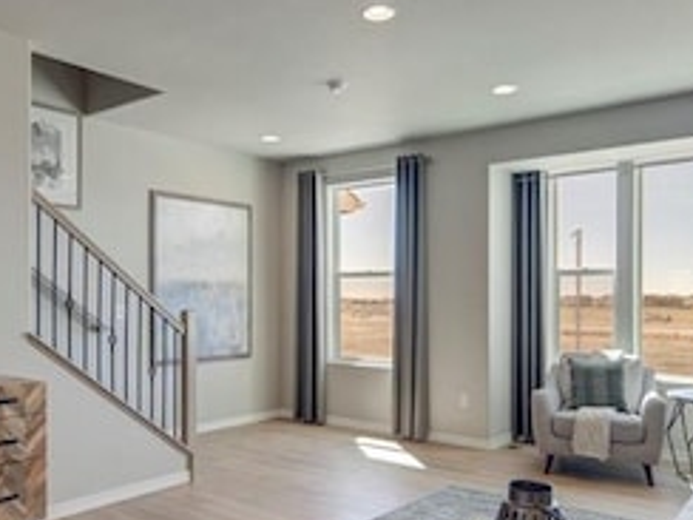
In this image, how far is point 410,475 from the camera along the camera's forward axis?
4.75m

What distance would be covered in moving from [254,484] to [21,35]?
3.06 metres

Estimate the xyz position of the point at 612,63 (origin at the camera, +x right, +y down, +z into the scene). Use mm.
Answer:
(1569, -1127, 4205)

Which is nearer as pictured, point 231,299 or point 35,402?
point 35,402

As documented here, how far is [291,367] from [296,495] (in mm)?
2851

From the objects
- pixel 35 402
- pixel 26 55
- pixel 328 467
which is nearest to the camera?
pixel 35 402

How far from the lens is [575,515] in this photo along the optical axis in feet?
12.7

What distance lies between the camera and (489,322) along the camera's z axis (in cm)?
570

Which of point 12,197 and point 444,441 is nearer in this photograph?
point 12,197

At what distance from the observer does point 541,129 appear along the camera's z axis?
548 centimetres

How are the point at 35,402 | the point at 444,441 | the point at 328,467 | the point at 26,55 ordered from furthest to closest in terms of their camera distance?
the point at 444,441 > the point at 328,467 > the point at 26,55 > the point at 35,402

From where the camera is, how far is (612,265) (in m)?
5.64

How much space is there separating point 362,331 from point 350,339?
0.17 meters

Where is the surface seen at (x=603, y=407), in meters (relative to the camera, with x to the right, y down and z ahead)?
(1.87, 1.12, 4.91)

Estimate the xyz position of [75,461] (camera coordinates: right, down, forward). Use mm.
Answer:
(-1596, 1205, 3813)

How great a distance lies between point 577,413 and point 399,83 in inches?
102

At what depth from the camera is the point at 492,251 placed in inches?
227

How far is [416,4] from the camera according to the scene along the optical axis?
3387mm

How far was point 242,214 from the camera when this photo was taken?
6776mm

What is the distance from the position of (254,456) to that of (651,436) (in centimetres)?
294

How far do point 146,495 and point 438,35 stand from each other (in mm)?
3240

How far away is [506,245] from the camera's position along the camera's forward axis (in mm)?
5961

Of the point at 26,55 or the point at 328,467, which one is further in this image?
the point at 328,467
